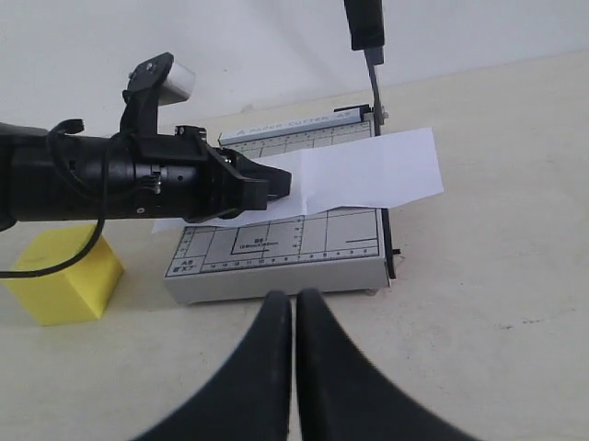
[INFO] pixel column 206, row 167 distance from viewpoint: 32.3 centimetres
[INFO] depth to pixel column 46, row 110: 71.8 centimetres
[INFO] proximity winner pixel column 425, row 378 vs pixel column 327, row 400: pixel column 327, row 400
